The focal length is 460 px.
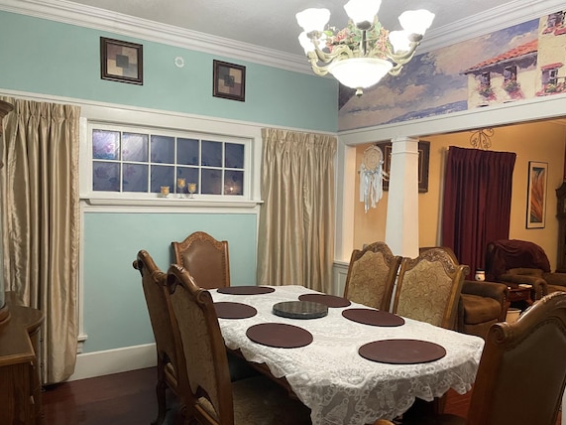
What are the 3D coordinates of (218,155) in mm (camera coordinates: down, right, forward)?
(-503, -568, 4094)

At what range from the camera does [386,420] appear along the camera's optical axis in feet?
5.13

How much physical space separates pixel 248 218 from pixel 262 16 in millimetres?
1682

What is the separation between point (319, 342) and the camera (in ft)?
6.74

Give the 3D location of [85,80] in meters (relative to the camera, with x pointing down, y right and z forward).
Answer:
(-0.95, -1.43, 3.39)

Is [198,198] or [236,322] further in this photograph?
[198,198]

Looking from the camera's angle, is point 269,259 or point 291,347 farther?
point 269,259

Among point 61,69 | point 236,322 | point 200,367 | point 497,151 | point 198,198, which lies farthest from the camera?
point 497,151

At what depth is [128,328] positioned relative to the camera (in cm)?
365

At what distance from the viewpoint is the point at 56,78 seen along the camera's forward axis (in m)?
3.29

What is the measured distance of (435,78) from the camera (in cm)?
364

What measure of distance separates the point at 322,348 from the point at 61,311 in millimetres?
2166

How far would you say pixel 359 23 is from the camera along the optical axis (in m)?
2.01

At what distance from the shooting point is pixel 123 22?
3471mm

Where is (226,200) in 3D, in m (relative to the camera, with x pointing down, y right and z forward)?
(-0.11, -0.50, 4.11)

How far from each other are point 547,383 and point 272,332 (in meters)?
1.15

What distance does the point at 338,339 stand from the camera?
2.11 m

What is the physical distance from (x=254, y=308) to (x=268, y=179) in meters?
1.73

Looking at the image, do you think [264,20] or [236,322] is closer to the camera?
[236,322]

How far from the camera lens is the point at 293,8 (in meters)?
3.20

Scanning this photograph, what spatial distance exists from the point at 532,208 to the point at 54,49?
5805 mm

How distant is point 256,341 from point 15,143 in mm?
2232

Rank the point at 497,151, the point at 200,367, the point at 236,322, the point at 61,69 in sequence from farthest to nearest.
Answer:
1. the point at 497,151
2. the point at 61,69
3. the point at 236,322
4. the point at 200,367
